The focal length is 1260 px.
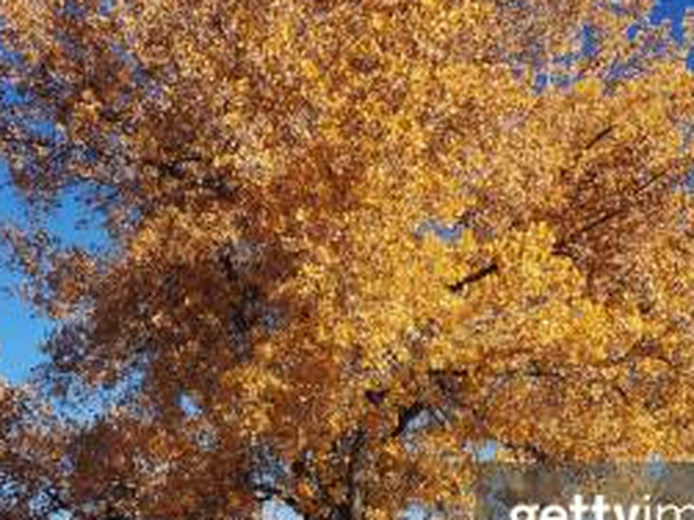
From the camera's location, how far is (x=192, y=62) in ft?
56.0

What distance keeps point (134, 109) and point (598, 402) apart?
8176 mm

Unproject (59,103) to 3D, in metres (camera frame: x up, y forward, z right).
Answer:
(2.45, 19.83, -4.52)

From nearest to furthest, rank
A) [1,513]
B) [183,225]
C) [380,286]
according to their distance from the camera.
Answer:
[380,286] → [183,225] → [1,513]

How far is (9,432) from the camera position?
835 inches

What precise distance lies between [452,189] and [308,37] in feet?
9.52

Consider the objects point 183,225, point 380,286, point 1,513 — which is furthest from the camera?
point 1,513

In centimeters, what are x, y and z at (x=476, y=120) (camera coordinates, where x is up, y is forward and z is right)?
(185, 1688, 172)

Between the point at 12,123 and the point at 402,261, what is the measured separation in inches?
322

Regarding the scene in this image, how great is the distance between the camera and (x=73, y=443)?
20.3m

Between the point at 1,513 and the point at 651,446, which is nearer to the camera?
the point at 651,446

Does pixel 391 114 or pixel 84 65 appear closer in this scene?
pixel 391 114

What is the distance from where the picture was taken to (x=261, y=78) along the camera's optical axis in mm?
16775

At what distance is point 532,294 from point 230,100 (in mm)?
4904

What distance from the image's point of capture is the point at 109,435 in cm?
1956

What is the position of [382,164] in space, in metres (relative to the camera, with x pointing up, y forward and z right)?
(1.15, 15.37, 0.43)

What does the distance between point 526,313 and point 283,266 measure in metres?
3.74

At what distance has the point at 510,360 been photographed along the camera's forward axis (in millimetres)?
15932

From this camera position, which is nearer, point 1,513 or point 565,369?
point 565,369

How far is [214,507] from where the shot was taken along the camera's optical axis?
19.4m

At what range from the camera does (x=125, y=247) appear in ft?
65.3

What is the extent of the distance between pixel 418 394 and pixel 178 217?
417cm

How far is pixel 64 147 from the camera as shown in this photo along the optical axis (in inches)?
788
